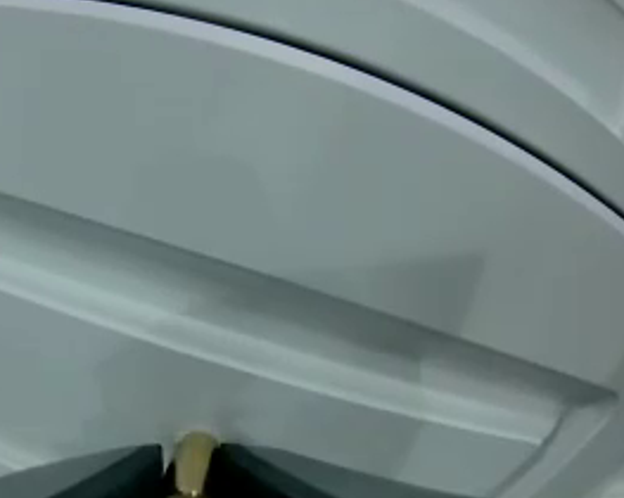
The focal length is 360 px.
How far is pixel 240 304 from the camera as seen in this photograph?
0.10 meters

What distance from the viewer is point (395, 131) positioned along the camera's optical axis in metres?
0.08

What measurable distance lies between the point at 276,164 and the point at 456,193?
0.134ft

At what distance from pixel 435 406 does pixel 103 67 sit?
13.3 cm

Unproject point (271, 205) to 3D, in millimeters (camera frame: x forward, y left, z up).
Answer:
(80, 9, 10)

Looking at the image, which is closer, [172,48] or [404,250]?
[172,48]

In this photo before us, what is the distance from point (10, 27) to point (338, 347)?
0.391 ft

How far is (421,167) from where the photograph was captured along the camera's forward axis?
8.0cm

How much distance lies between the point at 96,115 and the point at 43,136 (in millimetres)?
15

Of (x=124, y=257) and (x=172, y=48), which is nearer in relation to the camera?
(x=172, y=48)

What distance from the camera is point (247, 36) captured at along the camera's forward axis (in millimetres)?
67

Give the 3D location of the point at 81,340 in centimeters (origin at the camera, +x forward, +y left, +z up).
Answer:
(8.8, 6.6, -2.7)

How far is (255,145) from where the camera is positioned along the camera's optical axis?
7.4 centimetres

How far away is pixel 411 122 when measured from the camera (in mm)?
76

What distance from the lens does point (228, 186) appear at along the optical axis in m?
0.08

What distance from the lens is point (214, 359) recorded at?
96mm

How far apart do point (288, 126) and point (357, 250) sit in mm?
32

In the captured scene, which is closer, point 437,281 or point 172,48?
point 172,48

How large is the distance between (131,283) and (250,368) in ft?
0.14

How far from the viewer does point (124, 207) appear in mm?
76

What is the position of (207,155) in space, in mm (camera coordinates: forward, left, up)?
(73, 21, 20)
